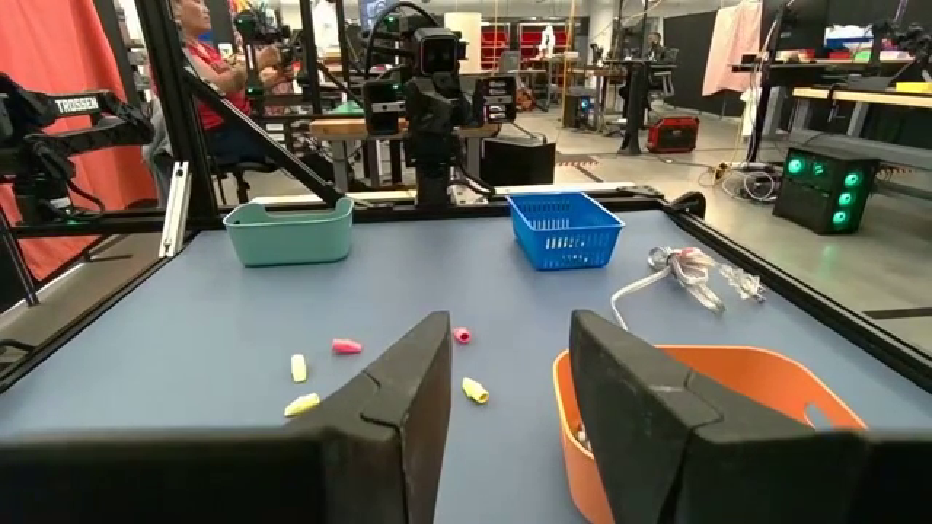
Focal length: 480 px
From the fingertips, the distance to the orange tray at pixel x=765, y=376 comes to 0.27m.
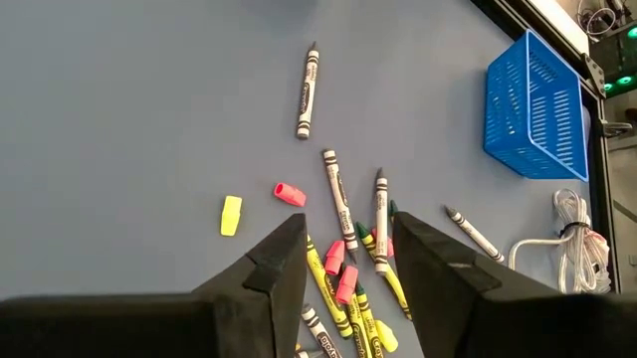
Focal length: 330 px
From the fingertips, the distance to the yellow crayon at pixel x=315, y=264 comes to 0.12m.
